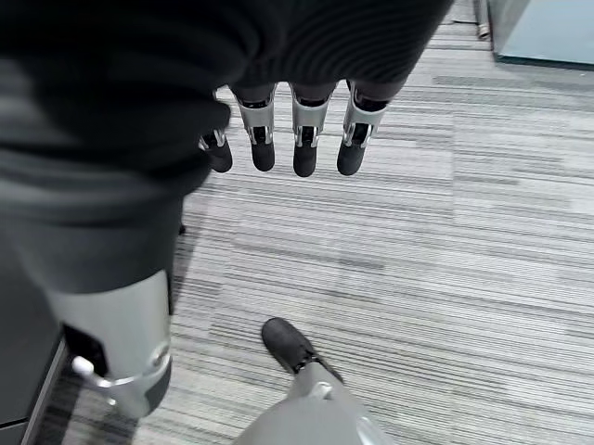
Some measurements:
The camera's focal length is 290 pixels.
| less depth (the point at (x=192, y=32) vs the point at (x=470, y=428)) | The point at (x=192, y=32). |
| farther item, the point at (x=497, y=209) vs the point at (x=479, y=353) | The point at (x=497, y=209). |
| range to the point at (x=148, y=249) | 70 mm. |
| closer to viewer the point at (x=55, y=100) vs the point at (x=100, y=348) | The point at (x=55, y=100). |
